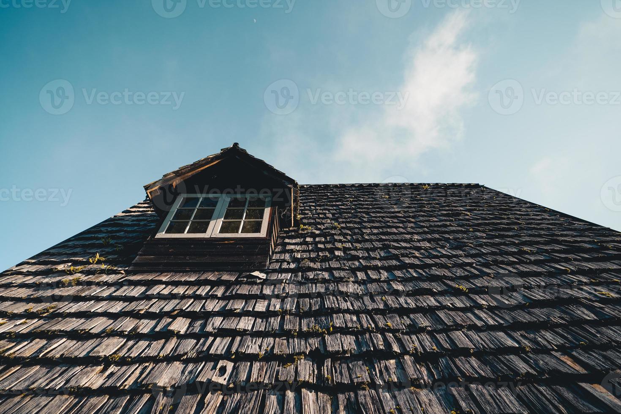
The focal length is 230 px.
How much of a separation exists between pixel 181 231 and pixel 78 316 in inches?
65.1

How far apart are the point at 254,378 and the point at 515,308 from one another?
10.5 ft

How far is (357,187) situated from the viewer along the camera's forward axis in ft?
25.7

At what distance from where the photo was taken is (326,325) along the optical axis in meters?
2.73

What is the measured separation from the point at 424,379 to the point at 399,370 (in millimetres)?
223

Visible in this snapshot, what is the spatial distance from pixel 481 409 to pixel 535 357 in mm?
942

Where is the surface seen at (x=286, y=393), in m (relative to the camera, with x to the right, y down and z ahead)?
(-0.21, 1.67, 2.08)

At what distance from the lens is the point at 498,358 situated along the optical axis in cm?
234

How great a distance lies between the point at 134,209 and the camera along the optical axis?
617 centimetres

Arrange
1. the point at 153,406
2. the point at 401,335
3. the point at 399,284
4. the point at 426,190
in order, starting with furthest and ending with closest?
1. the point at 426,190
2. the point at 399,284
3. the point at 401,335
4. the point at 153,406

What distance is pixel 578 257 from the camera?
3.87 meters

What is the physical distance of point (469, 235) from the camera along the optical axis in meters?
4.68

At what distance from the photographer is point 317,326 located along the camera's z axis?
8.94 ft

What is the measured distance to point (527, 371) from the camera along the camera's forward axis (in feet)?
7.27

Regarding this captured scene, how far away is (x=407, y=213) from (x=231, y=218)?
163 inches

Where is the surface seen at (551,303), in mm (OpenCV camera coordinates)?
(3095, 1239, 2986)

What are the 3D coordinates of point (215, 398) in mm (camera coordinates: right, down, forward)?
(-848, 1702, 2070)

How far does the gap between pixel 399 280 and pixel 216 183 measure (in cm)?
385

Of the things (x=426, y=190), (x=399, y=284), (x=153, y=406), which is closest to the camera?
(x=153, y=406)

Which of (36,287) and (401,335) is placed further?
(36,287)

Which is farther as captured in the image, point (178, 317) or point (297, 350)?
point (178, 317)

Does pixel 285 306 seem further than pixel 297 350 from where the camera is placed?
Yes

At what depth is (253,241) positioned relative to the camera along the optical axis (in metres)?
4.00
